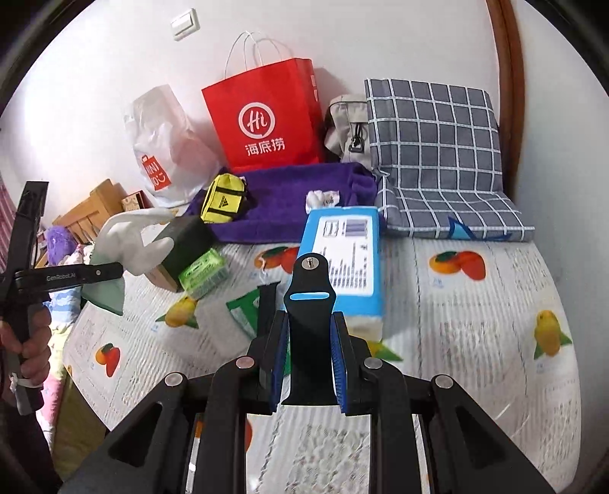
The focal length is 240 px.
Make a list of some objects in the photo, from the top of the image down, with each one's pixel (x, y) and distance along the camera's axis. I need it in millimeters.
red paper bag: [270, 115], 418 mm
beige backpack: [347, 135], 441 mm
gray plaid cushion: [435, 152], 345 mm
white plastic bag: [174, 163], 447 mm
yellow black pouch: [225, 199], 436 mm
purple towel: [278, 214], 418 mm
blue white box: [348, 237], 254 mm
black cardboard box: [192, 238], 351 mm
green packet: [209, 269], 316 mm
green packet: [244, 309], 277 mm

